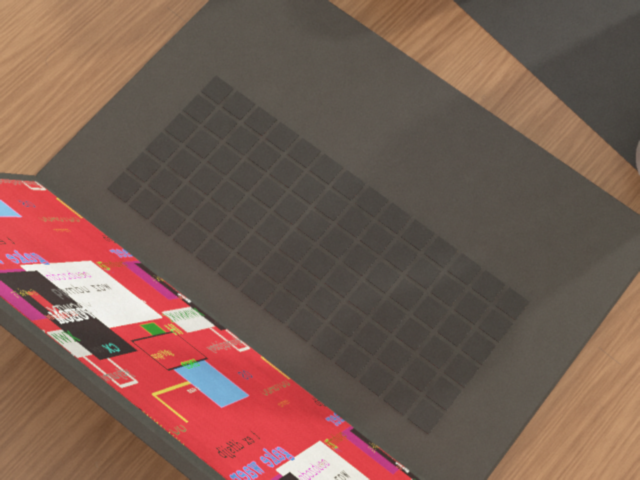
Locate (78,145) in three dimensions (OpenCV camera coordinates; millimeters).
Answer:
(-161, -63, 811)

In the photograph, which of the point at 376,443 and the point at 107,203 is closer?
the point at 376,443

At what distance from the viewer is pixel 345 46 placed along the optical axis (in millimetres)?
850

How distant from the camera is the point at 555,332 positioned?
30.49 inches

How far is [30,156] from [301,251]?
19.7 cm

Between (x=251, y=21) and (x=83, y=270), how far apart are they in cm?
25.4

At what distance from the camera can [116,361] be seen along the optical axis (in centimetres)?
59.4

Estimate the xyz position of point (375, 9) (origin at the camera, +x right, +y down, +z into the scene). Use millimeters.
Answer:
(40, -167, 876)

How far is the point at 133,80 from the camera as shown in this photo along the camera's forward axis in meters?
0.832

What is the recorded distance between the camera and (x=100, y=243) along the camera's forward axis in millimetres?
755

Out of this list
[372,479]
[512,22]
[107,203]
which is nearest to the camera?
[372,479]

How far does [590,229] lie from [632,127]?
3.65 inches

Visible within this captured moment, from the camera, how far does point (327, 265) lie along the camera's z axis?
0.784m

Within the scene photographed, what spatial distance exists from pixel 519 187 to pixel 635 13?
0.177 metres

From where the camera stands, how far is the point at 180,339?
68.4 cm

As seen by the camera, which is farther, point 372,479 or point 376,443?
point 376,443

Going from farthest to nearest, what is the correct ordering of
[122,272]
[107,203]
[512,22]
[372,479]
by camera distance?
[512,22]
[107,203]
[122,272]
[372,479]

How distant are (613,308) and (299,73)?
0.870 feet

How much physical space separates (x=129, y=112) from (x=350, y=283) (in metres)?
0.192

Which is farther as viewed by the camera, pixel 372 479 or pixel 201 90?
pixel 201 90

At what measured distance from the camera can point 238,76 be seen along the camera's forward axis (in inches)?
32.94

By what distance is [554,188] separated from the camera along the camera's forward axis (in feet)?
2.670

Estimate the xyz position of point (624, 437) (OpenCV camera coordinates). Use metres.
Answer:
(0.191, 0.124, 0.762)
